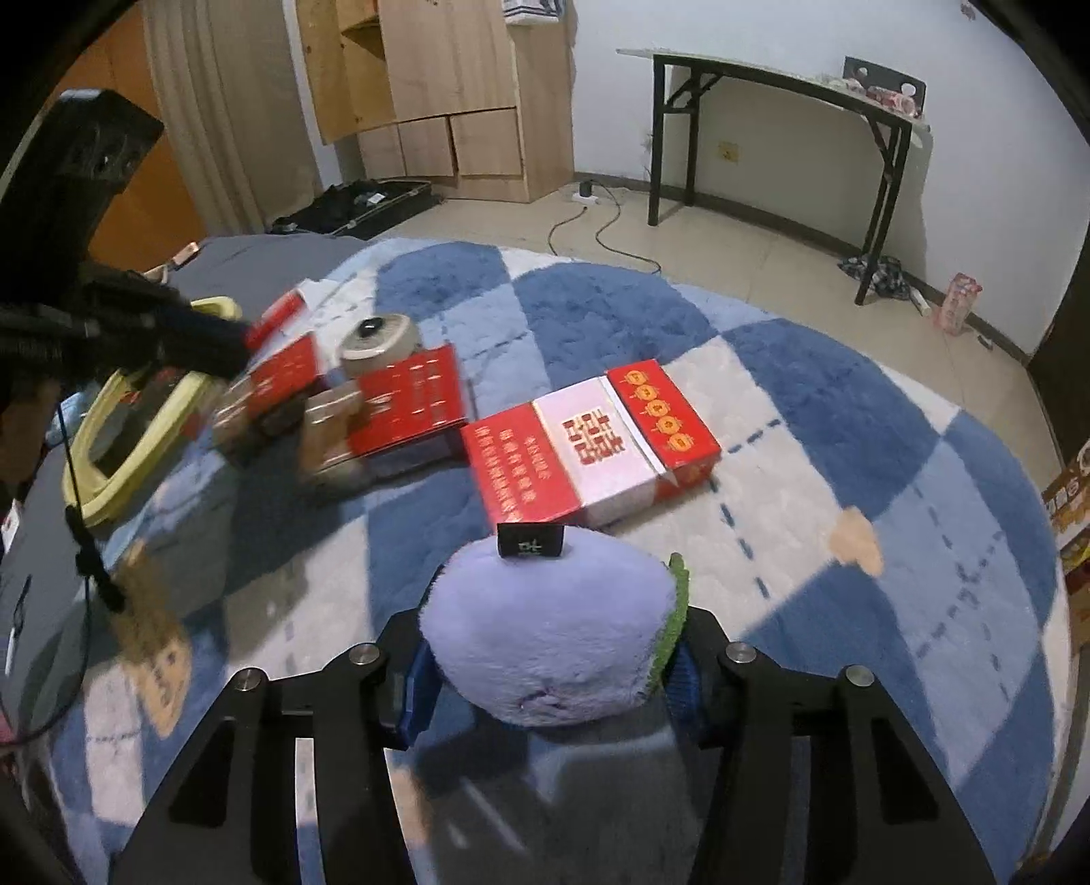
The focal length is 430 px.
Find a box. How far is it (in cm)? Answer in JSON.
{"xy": [592, 453], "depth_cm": 17.9}
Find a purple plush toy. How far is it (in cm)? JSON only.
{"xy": [573, 637], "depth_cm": 8.2}
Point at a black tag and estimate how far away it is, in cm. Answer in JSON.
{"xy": [516, 539], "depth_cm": 8.9}
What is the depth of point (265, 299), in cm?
41.9
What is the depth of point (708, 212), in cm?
177.2
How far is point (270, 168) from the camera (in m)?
1.625
